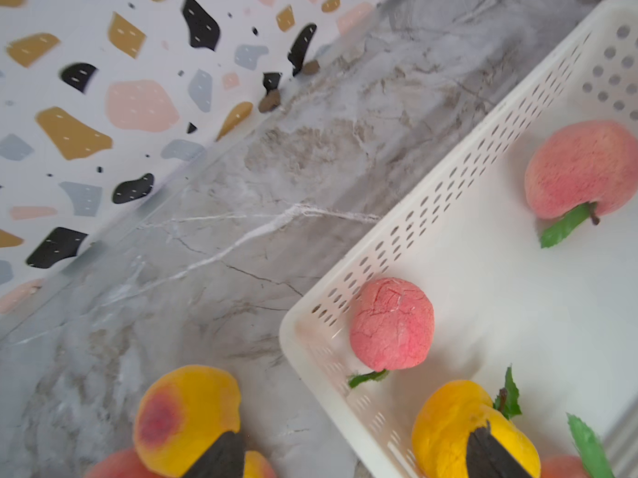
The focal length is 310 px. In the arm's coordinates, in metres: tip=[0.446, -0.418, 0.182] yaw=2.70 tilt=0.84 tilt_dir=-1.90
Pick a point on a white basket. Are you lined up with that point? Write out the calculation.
White basket: pixel (633, 320)
Spot straight below the gripper: (380, 414)
Error right in the picture ≈ 0.195 m
Error up in the picture ≈ 0.062 m
Picture right, in the arm's axes = (cos(yaw), sin(yaw)) = (cos(2.70), sin(2.70)) = (-0.904, 0.427)
Picture up, in the arm's axes = (-sin(yaw), cos(yaw)) = (-0.427, -0.904)
Move = error right × picture right + error up × picture up = 0.195 × (-0.904, 0.427) + 0.062 × (-0.427, -0.904) = (-0.203, 0.027) m
New position = tip + move = (0.446, -0.418) + (-0.203, 0.027) = (0.243, -0.391) m
Distance to move = √((-0.203)² + 0.027²) = 0.205 m
Lined up (within 0.02 m)? 0.205 ≥ 0.02, so no
